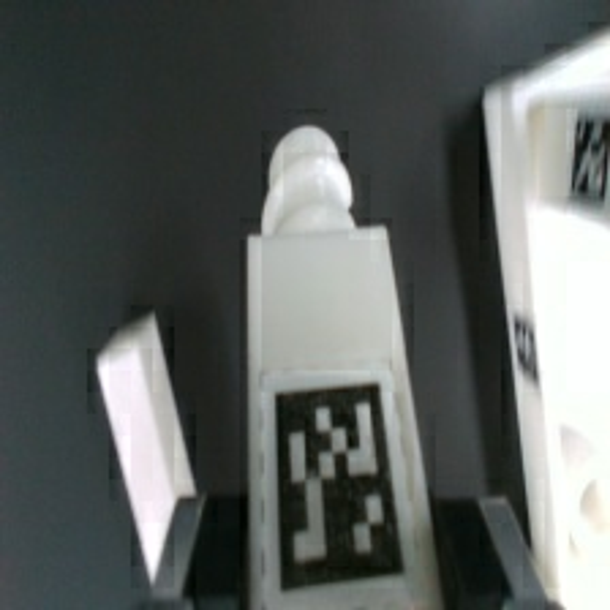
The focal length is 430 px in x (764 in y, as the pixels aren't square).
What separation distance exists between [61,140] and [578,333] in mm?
287

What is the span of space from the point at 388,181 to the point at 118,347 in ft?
0.484

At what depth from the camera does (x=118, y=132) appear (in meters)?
0.222

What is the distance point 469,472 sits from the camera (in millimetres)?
255

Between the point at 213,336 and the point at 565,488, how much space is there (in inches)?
7.63

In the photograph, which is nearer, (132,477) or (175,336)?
(132,477)

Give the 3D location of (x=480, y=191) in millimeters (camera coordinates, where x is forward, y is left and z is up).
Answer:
(236, -94, 33)

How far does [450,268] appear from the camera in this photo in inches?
9.46

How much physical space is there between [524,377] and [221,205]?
172 millimetres

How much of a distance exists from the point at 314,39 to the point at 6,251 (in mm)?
173

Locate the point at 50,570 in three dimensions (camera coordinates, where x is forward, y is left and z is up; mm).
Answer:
(249, 149, -88)

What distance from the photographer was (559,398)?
24.9 centimetres

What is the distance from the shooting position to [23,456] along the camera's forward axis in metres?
0.239

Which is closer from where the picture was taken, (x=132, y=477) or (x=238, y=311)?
(x=132, y=477)

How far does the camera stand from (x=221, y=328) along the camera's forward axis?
0.777ft

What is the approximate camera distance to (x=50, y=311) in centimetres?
23.1

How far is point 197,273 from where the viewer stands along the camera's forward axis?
23.3 cm

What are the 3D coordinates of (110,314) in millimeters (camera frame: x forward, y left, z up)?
(233, 107, -4)

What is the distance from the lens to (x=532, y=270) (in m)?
0.213

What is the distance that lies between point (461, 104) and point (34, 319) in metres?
0.238
